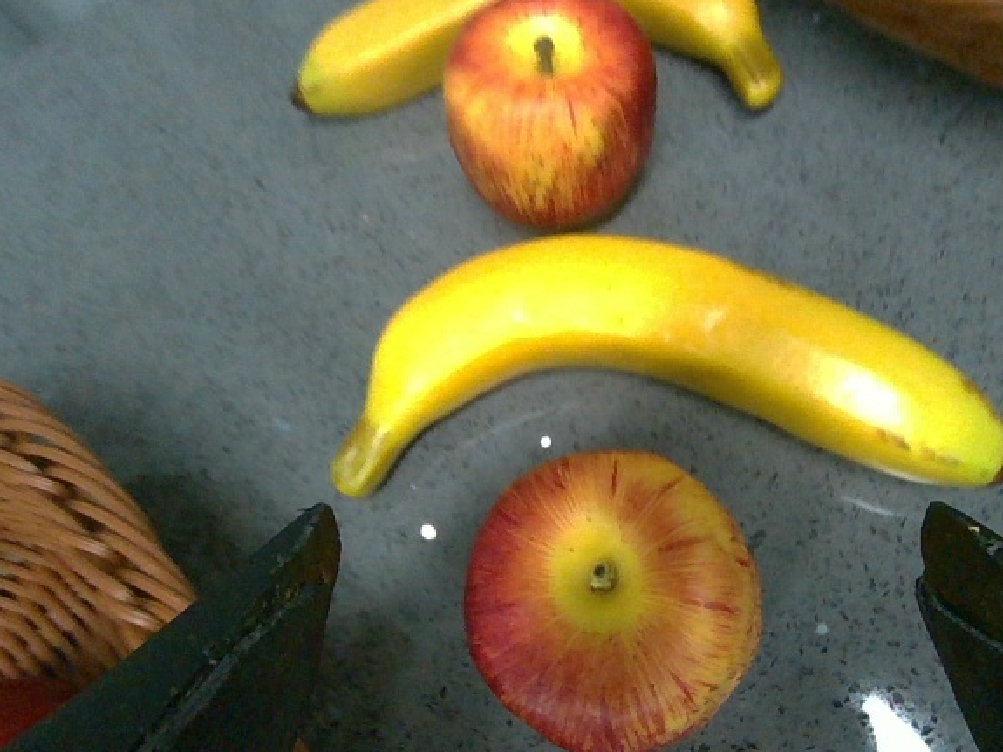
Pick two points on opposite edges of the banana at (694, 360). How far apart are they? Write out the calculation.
True span ≈ 16.1 cm
Edges: (372, 365), (939, 357)
Apparent span = √((939 - 372)² + (365 - 357)²) = 567 px
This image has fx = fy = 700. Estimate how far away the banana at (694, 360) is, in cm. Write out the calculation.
Distance from the camera = focal length · true span / apparent span = 700 · 16.1 / 567 = 19.9 cm
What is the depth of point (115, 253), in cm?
28.9
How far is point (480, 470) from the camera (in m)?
0.224
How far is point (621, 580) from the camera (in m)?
0.144
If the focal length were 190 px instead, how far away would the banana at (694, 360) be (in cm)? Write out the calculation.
Distance from the camera = focal length · true span / apparent span = 190 · 16.1 / 567 = 5.4 cm
